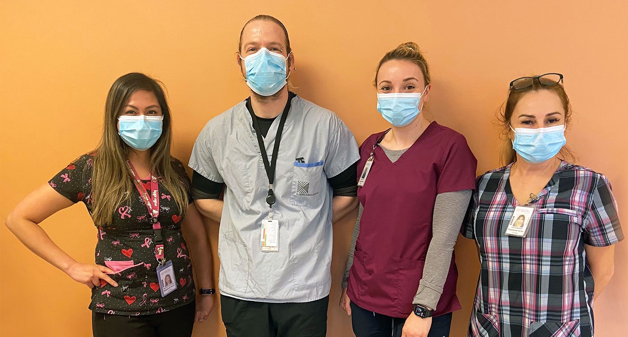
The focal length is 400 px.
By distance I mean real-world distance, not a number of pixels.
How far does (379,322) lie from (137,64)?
68.1 inches

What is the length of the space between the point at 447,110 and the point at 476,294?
0.85 m

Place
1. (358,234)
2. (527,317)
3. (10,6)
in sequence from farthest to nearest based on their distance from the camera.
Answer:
1. (10,6)
2. (358,234)
3. (527,317)

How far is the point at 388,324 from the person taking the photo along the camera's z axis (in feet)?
5.49

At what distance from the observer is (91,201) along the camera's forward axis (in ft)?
5.60

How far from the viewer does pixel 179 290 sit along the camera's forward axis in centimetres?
178

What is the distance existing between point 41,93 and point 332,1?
5.27ft

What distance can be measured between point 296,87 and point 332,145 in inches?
16.6

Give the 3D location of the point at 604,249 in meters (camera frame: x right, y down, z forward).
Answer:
(1.08, 0.30, 1.50)

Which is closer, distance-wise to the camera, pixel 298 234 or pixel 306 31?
pixel 298 234

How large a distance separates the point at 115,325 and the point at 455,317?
5.18 feet

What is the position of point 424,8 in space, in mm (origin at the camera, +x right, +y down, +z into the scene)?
(524, -756, 1900)

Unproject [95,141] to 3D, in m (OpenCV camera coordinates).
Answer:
(-1.18, -0.14, 2.16)

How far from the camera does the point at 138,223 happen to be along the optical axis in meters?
1.69

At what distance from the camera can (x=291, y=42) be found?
6.53ft

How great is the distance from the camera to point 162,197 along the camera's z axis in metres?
1.75

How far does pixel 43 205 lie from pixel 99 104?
0.65m

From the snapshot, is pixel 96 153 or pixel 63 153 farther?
pixel 63 153

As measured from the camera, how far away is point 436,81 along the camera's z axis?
1.92 meters

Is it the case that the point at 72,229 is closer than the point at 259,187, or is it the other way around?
the point at 259,187

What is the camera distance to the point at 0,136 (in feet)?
7.18

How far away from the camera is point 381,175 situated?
5.38ft

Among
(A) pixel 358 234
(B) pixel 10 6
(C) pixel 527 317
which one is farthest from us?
(B) pixel 10 6
